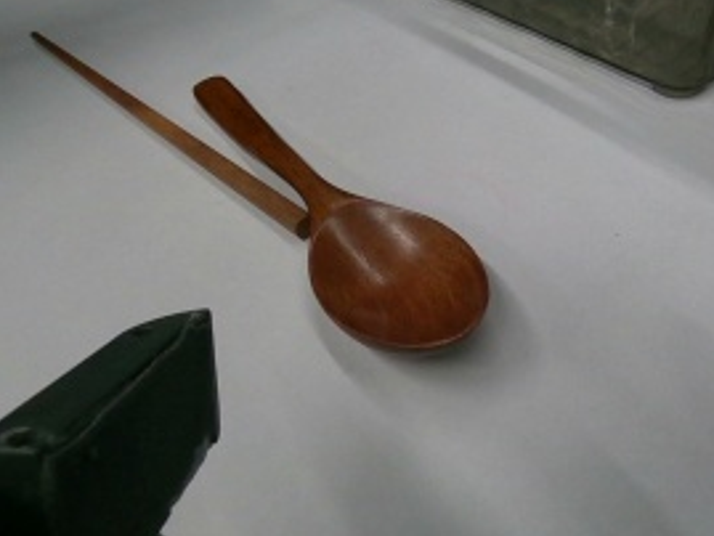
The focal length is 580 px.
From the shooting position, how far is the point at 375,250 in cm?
15.5

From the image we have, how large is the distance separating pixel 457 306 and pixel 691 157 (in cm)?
9.6

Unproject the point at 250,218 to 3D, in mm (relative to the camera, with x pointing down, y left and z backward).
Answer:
(-17, 35, -203)

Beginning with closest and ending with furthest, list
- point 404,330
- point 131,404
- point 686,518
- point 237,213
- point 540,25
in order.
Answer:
point 131,404, point 686,518, point 404,330, point 237,213, point 540,25

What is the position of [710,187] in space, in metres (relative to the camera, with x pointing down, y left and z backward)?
(-0.025, -0.106, -0.162)

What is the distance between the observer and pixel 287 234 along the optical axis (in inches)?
7.60

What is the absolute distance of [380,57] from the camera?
0.825ft

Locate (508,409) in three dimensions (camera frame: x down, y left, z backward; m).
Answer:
(0.034, -0.036, -0.134)

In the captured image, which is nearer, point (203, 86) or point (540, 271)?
point (540, 271)

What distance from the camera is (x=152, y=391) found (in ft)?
0.228

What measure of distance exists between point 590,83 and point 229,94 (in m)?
0.144

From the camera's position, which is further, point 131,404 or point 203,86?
point 203,86

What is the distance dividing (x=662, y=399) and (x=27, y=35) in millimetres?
380

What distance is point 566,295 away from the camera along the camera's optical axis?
0.494ft

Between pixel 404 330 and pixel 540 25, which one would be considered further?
pixel 540 25

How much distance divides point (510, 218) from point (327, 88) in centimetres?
10.9

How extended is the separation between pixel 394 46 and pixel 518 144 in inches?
3.57

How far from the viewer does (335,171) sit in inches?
8.22

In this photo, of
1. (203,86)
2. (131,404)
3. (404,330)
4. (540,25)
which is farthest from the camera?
(203,86)

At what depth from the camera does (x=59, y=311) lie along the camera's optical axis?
0.644 ft

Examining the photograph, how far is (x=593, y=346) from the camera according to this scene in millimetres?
139

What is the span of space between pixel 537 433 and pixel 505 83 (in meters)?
0.143

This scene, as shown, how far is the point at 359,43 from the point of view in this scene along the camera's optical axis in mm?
263
